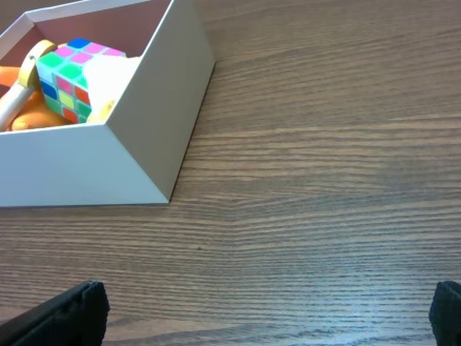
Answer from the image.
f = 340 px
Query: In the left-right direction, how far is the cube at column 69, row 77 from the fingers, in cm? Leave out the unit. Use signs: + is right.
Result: -16.1
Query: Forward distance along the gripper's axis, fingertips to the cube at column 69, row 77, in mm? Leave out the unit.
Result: 214
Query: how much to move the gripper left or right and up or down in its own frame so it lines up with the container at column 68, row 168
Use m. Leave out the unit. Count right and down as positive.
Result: (-0.145, 0.027)
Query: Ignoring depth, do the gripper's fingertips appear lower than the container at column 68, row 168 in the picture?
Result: yes
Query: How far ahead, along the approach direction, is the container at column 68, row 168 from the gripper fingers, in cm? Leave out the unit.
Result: 15.7
